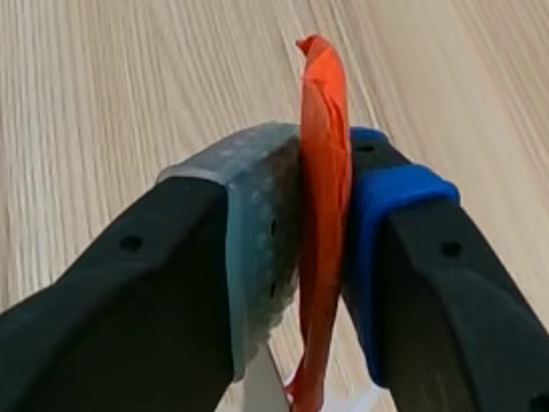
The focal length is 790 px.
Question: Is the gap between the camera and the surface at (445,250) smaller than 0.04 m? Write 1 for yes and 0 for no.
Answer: 0

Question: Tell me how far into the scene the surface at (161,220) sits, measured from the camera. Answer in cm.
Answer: 9.6 cm

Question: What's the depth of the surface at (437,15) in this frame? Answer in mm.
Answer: 439 mm

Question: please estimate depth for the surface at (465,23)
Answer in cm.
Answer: 43.8 cm

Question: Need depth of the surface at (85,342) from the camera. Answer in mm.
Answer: 76 mm

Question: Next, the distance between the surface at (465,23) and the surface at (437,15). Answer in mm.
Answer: 17 mm

